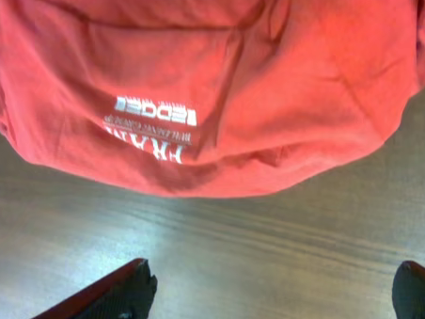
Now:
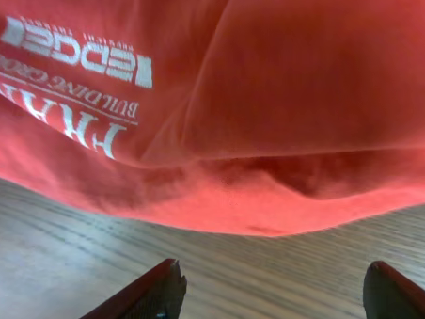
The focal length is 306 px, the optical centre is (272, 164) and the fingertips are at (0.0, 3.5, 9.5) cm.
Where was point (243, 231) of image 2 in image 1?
[248, 194]
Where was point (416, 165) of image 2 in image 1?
[320, 147]
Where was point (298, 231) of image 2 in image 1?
[278, 189]
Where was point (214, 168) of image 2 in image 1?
[231, 161]
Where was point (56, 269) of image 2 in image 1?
[142, 238]
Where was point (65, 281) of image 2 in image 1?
[147, 246]
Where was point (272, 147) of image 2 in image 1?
[258, 146]
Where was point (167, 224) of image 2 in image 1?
[208, 196]
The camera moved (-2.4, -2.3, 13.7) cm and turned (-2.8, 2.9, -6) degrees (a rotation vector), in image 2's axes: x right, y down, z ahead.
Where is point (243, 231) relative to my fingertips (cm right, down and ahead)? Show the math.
In image 1: (248, 194)
Lens distortion: small
With the camera's turn undone = (248, 194) rotated by (2.8, -2.9, 6) degrees = (230, 176)
Parallax in y = 176 - 231 = -55 px
Pixels from centre = 176 - 164 = 12 px
Depth = (focal length * move down - pixels from centre * move ahead) / parallax = (306 * (-2.3) - 12 * 13.7) / (-55) = (-703.8 - 164.4) / (-55) = -868.2 / (-55) = 15.8 cm
Right of the camera = (x - centre x) * depth / focal length = (243 - 272) * 15.8 / 306 = -1.5 cm
Down from the camera = (y - centre y) * depth / focal length = (231 - 164) * 15.8 / 306 = 3.5 cm
Offset = (right, down, depth) - fingertips = (-1.5, 3.5, 15.8) - (0.0, 3.5, 9.5) = (-1.5, 0.0, 6.3) cm
Between the fingers? no
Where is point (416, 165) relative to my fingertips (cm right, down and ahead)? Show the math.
In image 1: (320, 147)
Lens distortion: small
With the camera's turn undone = (320, 147) rotated by (2.8, -2.9, 6) degrees = (307, 136)
Parallax in x = 307 - 416 = -109 px
Pixels from centre = 307 - 272 = 35 px
Depth = (focal length * move right - pixels from centre * move ahead) / parallax = (306 * (-2.4) - 35 * 13.7) / (-109) = (-734.4 - 479.5) / (-109) = -1213.9 / (-109) = 11.1 cm
Right of the camera = (x - centre x) * depth / focal length = (416 - 272) * 11.1 / 306 = 5.2 cm
Down from the camera = (y - centre y) * depth / focal length = (165 - 164) * 11.1 / 306 = 0.0 cm
Offset = (right, down, depth) - fingertips = (5.2, 0.0, 11.1) - (0.0, 3.5, 9.5) = (5.2, -3.5, 1.6) cm
Between the fingers? no
